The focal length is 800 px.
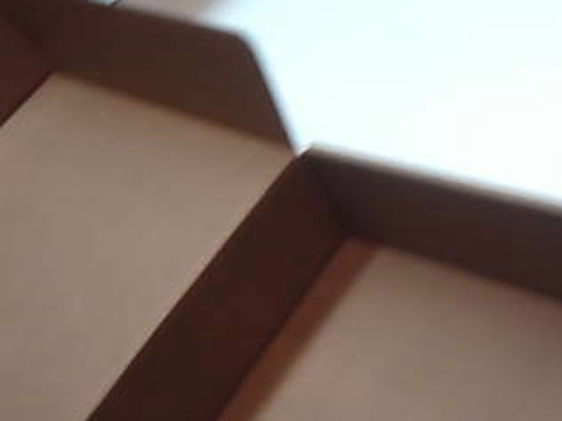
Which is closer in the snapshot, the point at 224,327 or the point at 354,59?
the point at 224,327

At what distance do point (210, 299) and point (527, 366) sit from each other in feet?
0.427

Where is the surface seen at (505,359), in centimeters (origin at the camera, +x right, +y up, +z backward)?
(9.0, -6.0, -32.1)

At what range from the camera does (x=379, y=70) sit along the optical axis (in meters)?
0.472

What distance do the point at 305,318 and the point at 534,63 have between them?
0.185 m

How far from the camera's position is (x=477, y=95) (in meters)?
0.427

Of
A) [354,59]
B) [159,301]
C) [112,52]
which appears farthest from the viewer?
[354,59]

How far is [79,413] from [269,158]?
0.138m

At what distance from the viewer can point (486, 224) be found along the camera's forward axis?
320 mm

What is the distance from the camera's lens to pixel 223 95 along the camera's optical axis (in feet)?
1.234

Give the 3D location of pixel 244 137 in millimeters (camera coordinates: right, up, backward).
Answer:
(-17, 34, -382)

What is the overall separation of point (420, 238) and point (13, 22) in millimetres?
256

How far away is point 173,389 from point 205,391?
0.74 inches

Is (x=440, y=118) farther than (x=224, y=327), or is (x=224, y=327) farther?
(x=440, y=118)

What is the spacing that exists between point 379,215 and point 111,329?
5.05 inches

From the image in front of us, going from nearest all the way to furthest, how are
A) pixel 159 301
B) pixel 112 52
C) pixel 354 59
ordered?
pixel 159 301, pixel 112 52, pixel 354 59

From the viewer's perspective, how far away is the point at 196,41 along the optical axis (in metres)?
0.363

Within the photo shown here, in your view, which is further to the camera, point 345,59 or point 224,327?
point 345,59

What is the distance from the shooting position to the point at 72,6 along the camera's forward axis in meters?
0.408

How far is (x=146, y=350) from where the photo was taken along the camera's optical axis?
315 millimetres

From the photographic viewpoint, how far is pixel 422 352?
33.8cm

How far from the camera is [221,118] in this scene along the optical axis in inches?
15.31

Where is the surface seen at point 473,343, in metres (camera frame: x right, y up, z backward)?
(0.080, -0.055, -0.331)
